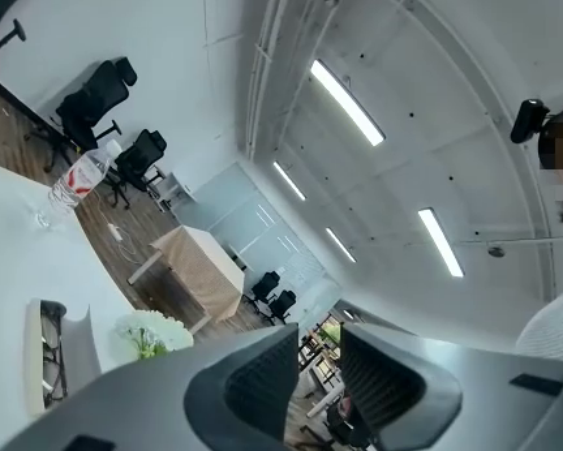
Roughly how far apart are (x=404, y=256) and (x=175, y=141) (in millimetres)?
5174

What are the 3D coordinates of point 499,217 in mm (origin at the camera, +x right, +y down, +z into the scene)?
(2754, -118, 1589)

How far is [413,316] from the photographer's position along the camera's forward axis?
3.200 m

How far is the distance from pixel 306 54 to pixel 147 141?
2.535 metres

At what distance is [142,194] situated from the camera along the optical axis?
343.9 centimetres

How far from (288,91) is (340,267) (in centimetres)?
446.8

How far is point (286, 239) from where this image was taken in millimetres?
5155

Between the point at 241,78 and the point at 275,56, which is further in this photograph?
the point at 241,78

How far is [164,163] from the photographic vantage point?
3574 mm

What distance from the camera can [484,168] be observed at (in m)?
1.505

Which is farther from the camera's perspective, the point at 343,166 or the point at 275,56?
the point at 343,166

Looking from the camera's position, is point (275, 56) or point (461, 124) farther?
point (275, 56)

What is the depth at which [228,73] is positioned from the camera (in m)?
2.726

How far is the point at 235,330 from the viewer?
288.9 centimetres

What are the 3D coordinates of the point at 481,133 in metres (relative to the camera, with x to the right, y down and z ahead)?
(2.074, -1.021, 1.326)

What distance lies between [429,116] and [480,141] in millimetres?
667

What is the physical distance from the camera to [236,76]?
2886 mm

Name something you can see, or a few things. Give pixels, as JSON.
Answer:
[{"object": "case", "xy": [50, 349]}]
